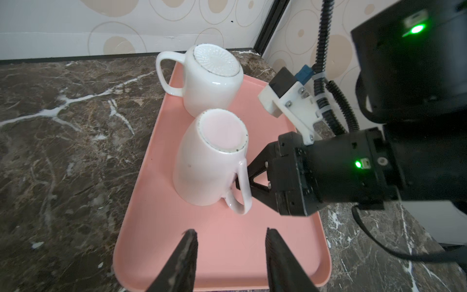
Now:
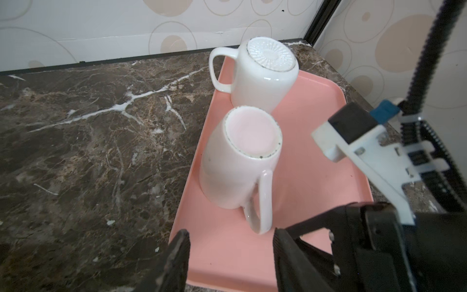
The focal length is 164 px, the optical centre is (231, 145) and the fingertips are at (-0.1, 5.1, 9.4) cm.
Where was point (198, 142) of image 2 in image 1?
[147, 147]
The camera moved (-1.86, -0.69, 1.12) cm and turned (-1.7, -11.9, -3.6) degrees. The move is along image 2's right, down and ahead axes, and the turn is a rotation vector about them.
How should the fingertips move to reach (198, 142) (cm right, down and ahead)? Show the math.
In image 1: (147, 147)
Lens distortion: small
With the camera's turn undone = (147, 147) rotated by (1.7, 11.9, 3.6) degrees = (187, 138)
Disparity in x = 187 − 198 = -11 px
Pixels from centre = 187 − 231 = -44 px
Depth = (focal length × move right − pixels from centre × move ahead) ÷ disparity = (164 × (-1.86) − (-44) × 1.12) ÷ (-11) = (-305.04 − (-49.28)) ÷ (-11) = -255.76 ÷ (-11) = 23.3 cm
Right of the camera = (x − centre x) × depth ÷ focal length = (198 − 231) × 23.3 ÷ 164 = -4.7 cm
Down from the camera = (y − centre y) × depth ÷ focal length = (142 − 145) × 23.3 ÷ 164 = -0.4 cm
Offset = (right, down, depth) − fingertips = (-4.7, -0.4, 23.3) − (-0.1, 5.1, 9.4) = (-4.6, -5.5, 13.9) cm
Between the fingers? no
